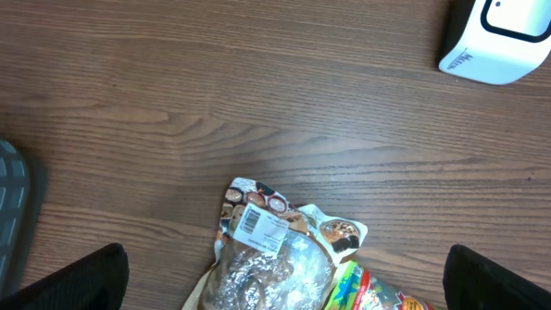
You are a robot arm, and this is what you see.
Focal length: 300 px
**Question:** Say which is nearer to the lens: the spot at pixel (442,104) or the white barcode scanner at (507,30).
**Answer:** the white barcode scanner at (507,30)

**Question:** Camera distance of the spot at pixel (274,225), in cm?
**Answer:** 30.8 centimetres

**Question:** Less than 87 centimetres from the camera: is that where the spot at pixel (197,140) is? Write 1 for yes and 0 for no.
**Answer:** 1

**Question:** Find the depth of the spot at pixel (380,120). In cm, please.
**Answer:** 35.2 centimetres

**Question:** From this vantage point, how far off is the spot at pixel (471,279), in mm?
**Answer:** 75 millimetres

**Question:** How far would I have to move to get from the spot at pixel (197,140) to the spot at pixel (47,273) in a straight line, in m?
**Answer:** 0.224 metres

